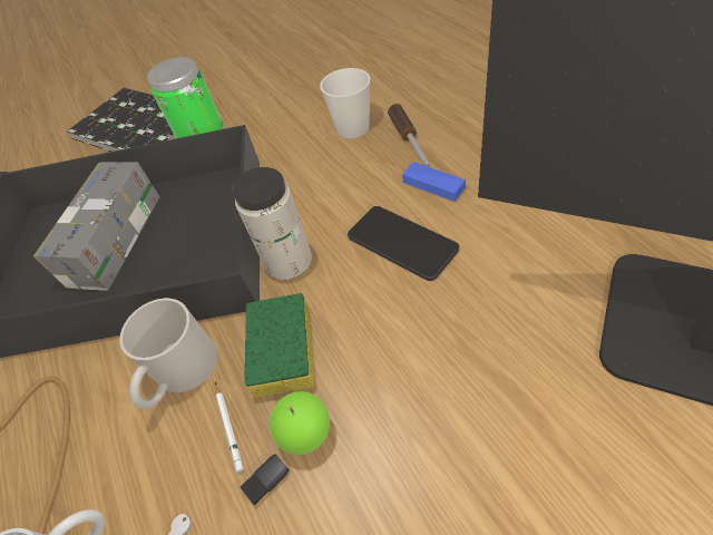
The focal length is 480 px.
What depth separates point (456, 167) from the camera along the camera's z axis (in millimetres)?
739

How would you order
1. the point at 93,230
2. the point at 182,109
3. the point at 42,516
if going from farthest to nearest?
the point at 182,109 → the point at 93,230 → the point at 42,516

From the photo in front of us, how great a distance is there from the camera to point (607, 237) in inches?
24.37

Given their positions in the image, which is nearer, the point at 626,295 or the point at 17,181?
the point at 626,295

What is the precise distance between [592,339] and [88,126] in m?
0.938

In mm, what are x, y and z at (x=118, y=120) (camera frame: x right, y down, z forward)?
(-455, -280, 928)

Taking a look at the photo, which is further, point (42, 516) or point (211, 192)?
point (211, 192)

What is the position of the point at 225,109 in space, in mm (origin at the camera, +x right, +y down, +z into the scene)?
(-251, -302, 929)

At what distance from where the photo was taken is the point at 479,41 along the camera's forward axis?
0.948 meters

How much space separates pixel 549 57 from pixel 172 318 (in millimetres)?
478

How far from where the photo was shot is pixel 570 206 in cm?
46.1

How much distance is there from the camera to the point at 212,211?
75.3 cm

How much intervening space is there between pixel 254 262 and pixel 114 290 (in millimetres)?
210

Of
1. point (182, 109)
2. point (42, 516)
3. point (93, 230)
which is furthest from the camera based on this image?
point (182, 109)

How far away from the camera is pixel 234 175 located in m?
0.799

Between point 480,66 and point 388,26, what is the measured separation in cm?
26.0

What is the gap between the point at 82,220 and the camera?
66.8 centimetres

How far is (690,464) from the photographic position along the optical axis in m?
0.450

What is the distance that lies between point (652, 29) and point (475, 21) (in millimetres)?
762

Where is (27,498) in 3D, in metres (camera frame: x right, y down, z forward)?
(-0.352, 0.248, 0.519)

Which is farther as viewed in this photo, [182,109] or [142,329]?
[182,109]

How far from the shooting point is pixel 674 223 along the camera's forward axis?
429 millimetres

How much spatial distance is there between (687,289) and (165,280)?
0.655 metres
